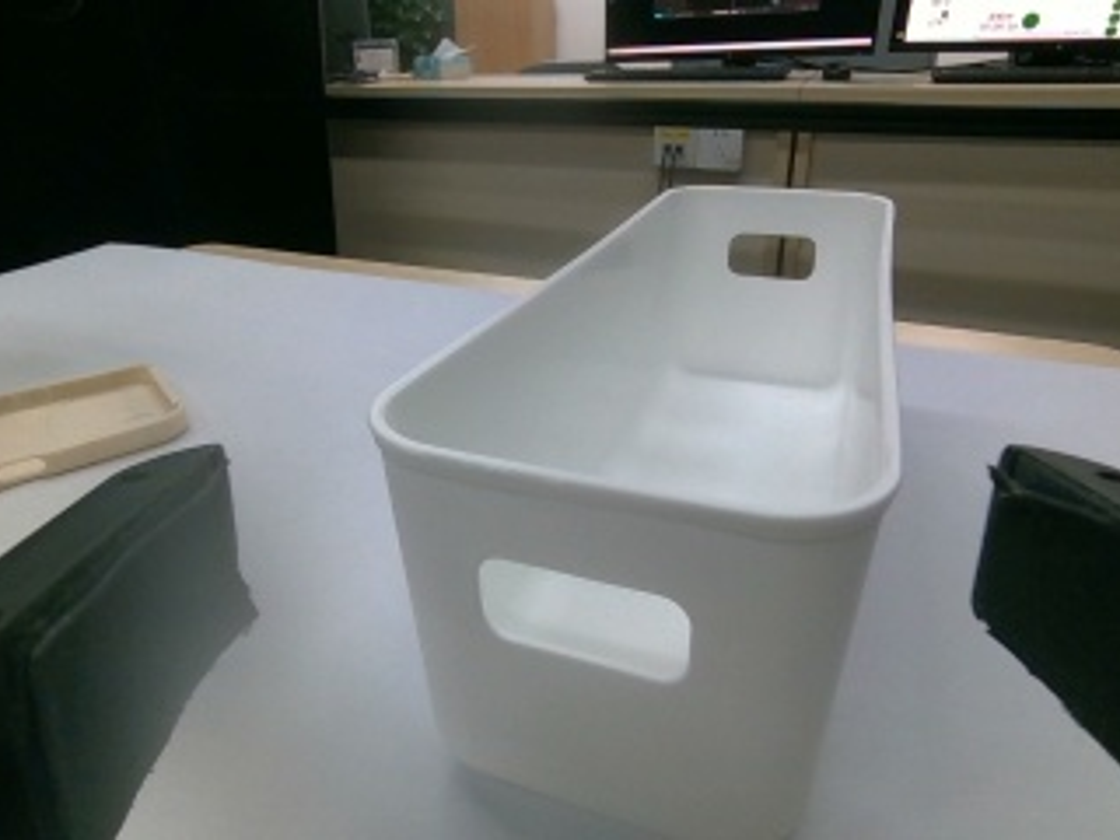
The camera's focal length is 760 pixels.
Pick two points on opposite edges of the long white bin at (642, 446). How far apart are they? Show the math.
True span ~ 8.8 cm
Edge pixels: (397, 514), (880, 514)
Span in the image = 880 - 397 = 483 px
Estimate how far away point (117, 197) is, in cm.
156.1
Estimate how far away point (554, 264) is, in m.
1.688
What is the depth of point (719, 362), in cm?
39.1
